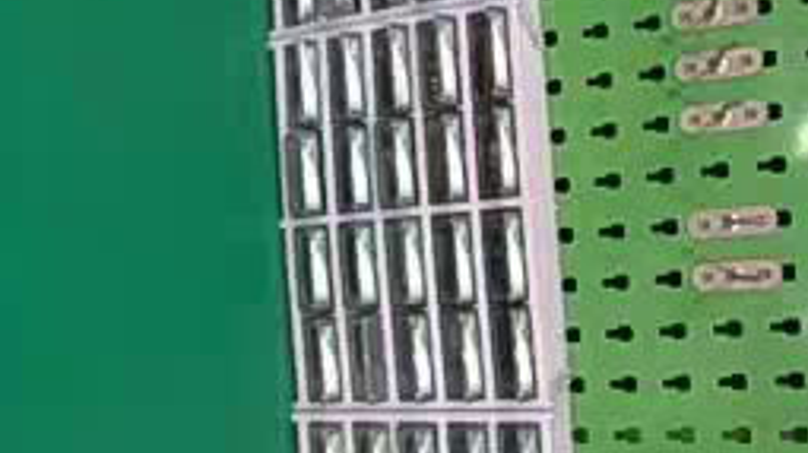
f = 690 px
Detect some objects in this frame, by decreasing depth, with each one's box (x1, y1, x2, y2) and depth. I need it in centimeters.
- beige metal hook plate: [675, 48, 764, 82]; 64.5 cm
- beige metal hook plate: [681, 101, 770, 133]; 64.2 cm
- beige metal hook plate: [691, 260, 783, 291]; 64.0 cm
- beige metal hook plate: [688, 206, 779, 241]; 63.6 cm

